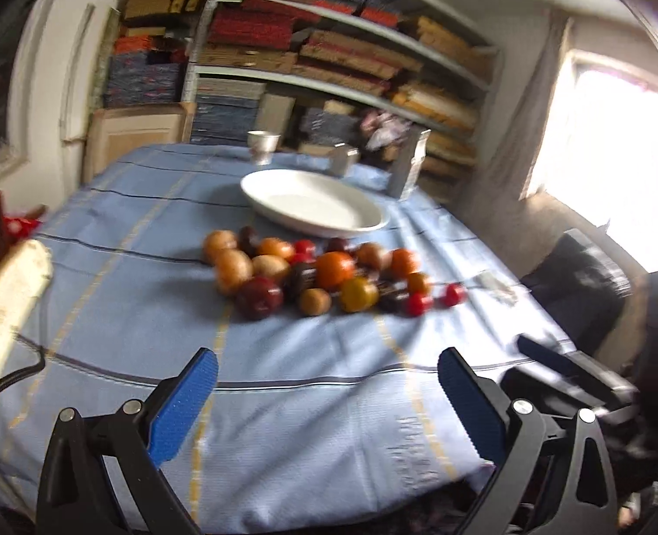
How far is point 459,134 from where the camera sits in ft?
5.132

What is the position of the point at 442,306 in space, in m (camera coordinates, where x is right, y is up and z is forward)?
(0.155, -0.052, 0.341)

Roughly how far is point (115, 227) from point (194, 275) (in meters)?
0.169

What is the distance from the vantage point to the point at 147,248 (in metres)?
0.277

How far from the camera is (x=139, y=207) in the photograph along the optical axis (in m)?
0.342

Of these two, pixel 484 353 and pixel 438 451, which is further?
pixel 484 353

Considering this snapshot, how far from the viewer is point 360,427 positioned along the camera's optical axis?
0.152 metres

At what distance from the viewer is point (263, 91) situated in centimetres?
124.9

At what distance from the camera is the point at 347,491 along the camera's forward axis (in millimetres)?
111

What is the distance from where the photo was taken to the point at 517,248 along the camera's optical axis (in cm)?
132.8

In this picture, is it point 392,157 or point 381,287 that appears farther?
point 392,157

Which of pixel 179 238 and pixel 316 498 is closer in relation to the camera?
pixel 316 498

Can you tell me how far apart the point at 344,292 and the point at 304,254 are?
2.78 inches

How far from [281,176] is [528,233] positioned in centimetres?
145.8

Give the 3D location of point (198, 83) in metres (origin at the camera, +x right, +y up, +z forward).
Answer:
(-0.720, 1.032, 1.110)

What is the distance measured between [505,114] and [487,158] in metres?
0.366

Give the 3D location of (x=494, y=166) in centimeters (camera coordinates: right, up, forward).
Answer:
(111.2, 68.6, 146.9)

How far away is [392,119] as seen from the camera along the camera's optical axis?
1459 mm

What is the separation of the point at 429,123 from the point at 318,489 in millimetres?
1869

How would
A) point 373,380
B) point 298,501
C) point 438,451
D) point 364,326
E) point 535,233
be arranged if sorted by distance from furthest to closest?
point 535,233
point 364,326
point 373,380
point 438,451
point 298,501

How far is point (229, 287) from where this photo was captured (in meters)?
0.238

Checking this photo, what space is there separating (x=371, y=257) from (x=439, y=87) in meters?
1.817

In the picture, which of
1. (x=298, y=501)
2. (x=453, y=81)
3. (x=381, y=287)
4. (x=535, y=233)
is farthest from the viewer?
(x=453, y=81)
